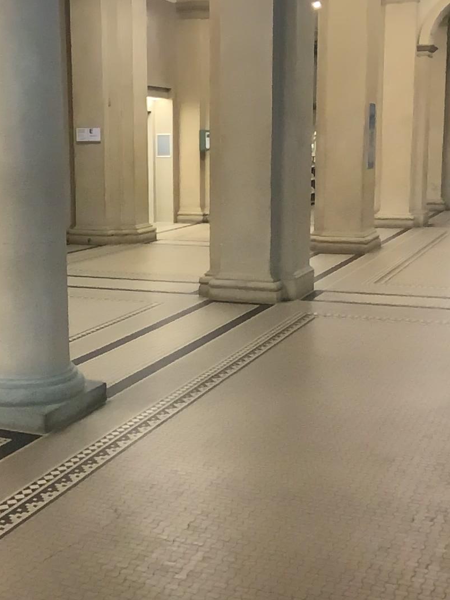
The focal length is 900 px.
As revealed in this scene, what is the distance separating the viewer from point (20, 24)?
15.9 feet

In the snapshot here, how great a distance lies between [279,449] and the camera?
4578mm

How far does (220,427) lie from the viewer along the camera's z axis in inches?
193

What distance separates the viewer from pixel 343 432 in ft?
15.8

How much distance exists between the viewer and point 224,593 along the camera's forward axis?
124 inches

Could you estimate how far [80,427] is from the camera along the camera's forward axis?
492 cm

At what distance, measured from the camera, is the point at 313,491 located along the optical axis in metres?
4.05

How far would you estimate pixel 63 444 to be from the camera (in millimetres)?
4657

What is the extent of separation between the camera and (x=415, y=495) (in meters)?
4.01
